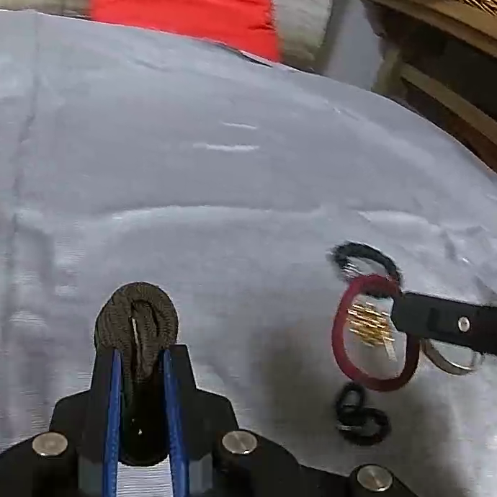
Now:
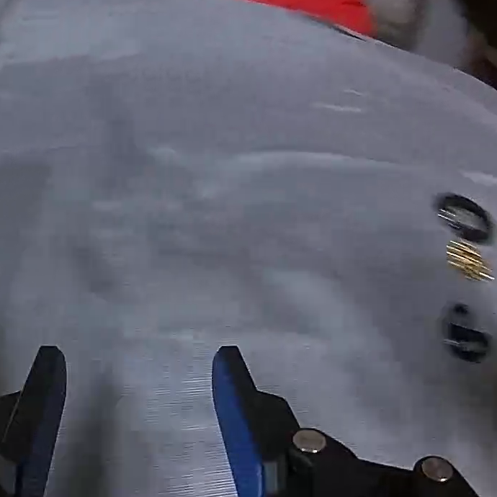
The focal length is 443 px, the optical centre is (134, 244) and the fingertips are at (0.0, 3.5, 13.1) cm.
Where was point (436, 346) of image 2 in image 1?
[320, 431]
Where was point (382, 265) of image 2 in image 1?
[261, 338]
